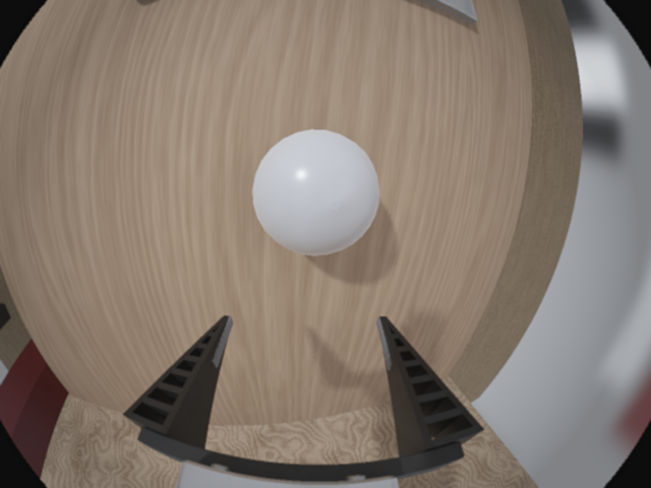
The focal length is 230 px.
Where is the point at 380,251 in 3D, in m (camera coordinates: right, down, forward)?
(0.047, 0.007, 0.192)

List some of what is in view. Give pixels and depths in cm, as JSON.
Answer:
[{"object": "ball", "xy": [315, 192], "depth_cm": 9.0}]

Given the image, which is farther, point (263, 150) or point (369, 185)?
point (263, 150)

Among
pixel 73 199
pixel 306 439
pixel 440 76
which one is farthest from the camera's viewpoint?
pixel 306 439

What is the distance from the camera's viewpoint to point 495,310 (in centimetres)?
201.5

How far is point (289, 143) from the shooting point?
9.7cm

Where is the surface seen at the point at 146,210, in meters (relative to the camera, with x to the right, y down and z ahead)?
(-0.127, -0.023, 0.128)

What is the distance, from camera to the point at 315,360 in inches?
8.72

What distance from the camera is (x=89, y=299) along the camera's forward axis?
12.9cm

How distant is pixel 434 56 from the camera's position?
139 millimetres

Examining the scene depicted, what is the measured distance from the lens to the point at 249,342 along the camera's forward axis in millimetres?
190

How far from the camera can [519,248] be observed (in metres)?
1.75

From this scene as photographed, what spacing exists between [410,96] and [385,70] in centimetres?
2.9

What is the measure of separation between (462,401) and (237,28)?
0.57m

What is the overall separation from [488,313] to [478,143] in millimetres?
2554

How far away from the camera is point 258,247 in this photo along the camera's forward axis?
16.2cm

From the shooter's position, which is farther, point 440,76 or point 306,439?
point 306,439

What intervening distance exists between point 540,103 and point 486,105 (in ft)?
8.28
